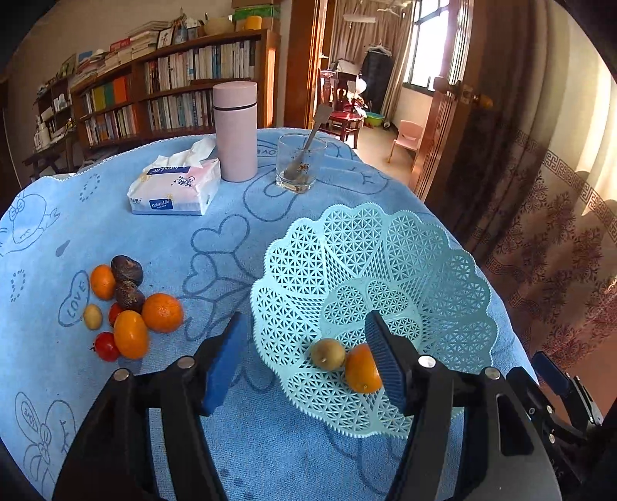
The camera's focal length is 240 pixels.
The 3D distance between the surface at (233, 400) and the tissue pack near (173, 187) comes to 0.256 m.
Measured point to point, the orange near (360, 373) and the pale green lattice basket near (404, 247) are 0.148 m apart.
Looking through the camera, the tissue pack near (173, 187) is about 0.264 m away.
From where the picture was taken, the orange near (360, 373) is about 0.150 m away.
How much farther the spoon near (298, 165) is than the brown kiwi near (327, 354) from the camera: 0.158 m.
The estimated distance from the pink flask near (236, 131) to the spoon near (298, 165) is 0.105 m.
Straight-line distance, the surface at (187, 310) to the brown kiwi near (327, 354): 0.138 m.
